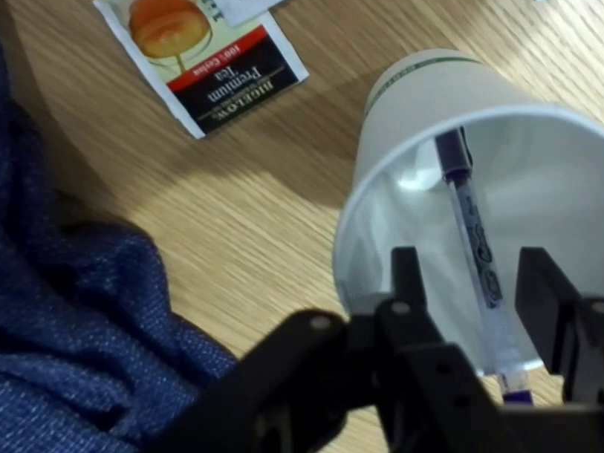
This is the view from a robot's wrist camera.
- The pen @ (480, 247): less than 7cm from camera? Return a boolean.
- False
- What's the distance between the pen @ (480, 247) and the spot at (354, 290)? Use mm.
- 44mm
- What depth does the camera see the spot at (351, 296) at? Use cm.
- 15.8cm
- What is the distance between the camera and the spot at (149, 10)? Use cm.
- 21.5cm
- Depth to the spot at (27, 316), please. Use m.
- 0.224m
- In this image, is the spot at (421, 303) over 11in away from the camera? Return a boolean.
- False
